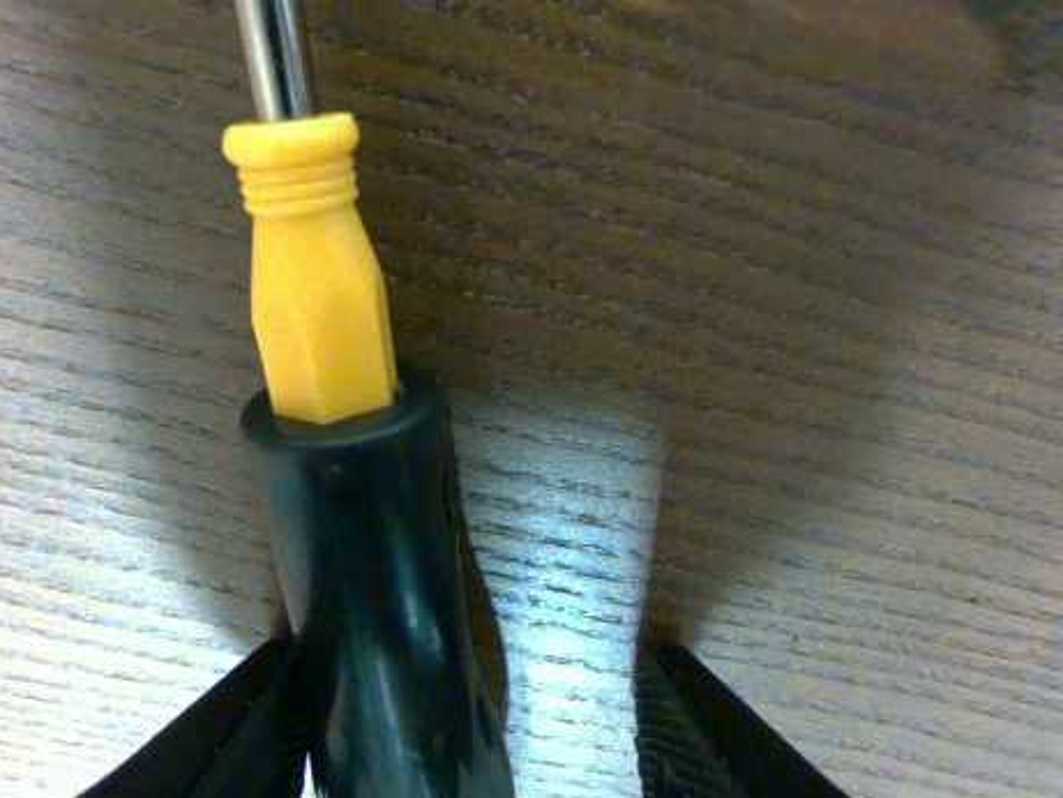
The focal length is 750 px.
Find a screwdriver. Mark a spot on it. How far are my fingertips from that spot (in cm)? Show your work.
Where the fingertips would meet: at (470, 681), depth ~ 9.5 cm
Screwdriver: at (347, 430), depth ~ 6.4 cm
Forward = object depth - fingertip depth = 6.4 - 9.5 = -3.1 cm
Right of the fingertips ~ -1.0 cm
Down from the fingertips ~ -3.3 cm
Straight-line distance = sqrt(forward**2 + right**2 + down**2) = sqrt((-3.1)**2 + (-1.0)**2 + (-3.3)**2) = 4.6 cm
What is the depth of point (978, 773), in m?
0.105
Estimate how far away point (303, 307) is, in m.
0.061
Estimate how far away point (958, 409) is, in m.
0.079
